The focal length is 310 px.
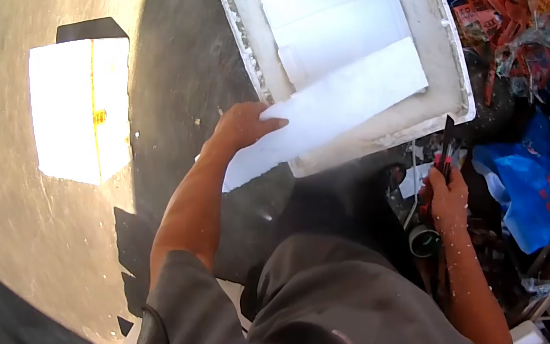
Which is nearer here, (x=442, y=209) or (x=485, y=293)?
(x=485, y=293)

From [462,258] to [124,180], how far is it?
155.2 cm

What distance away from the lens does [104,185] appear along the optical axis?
151.8 centimetres

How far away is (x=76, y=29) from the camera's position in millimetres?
1221

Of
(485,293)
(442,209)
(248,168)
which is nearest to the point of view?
(485,293)

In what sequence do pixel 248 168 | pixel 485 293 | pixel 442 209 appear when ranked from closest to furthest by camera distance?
pixel 485 293 < pixel 442 209 < pixel 248 168

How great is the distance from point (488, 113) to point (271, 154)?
72.8 centimetres

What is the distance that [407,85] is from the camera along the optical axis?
1.973 feet

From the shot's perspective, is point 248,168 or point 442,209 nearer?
point 442,209

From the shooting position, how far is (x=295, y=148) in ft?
2.101

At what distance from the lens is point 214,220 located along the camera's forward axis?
44.0 cm

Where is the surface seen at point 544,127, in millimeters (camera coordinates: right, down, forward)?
(783, -135, 645)

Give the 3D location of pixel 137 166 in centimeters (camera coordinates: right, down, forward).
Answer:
(-69.7, -2.7, 143.8)

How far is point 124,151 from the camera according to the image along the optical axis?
4.339 ft

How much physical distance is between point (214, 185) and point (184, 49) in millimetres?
936

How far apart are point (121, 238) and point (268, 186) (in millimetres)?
980

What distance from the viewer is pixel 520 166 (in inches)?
24.19

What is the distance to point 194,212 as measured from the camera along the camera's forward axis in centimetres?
40.9

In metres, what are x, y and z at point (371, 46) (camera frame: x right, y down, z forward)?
(0.246, -0.335, 0.741)

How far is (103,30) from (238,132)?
3.858ft

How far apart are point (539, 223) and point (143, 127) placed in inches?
60.19

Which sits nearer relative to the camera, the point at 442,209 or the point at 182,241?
the point at 182,241

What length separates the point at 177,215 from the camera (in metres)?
0.403
